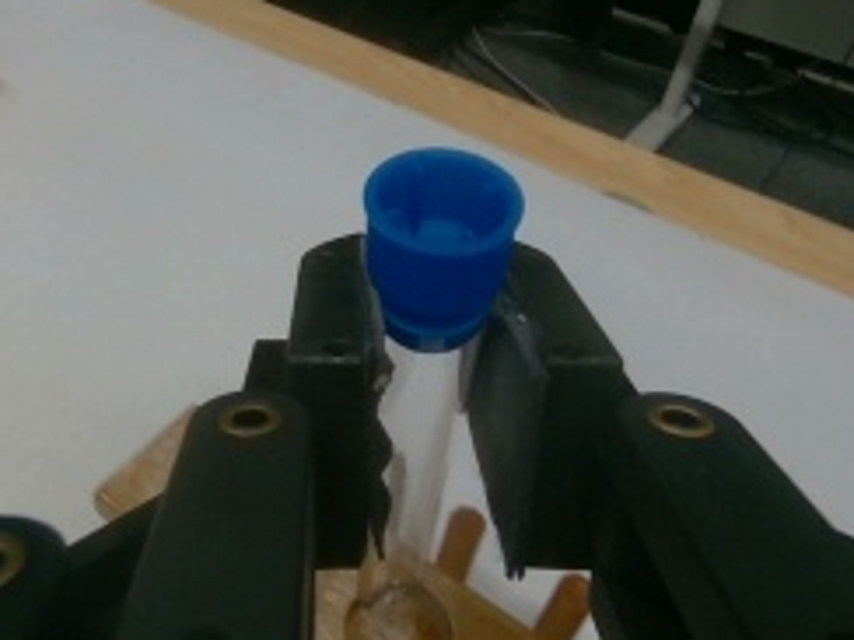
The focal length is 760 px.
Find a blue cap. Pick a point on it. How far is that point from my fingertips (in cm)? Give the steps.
Where the fingertips would meet: at (405, 305), depth: about 11.2 cm
Blue cap: at (442, 201), depth: about 7.2 cm
Forward = object depth - fingertip depth = 7.2 - 11.2 = -4.0 cm
Right of the fingertips: about 0.0 cm
Down from the fingertips: about -1.2 cm
Total distance = sqrt(forward^2 + right^2 + down^2) = sqrt((-4.0)^2 + 0.0^2 + (-1.2)^2) = 4.2 cm
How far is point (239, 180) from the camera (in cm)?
41.9
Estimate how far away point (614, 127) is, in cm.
173.4
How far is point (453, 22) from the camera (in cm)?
192.2
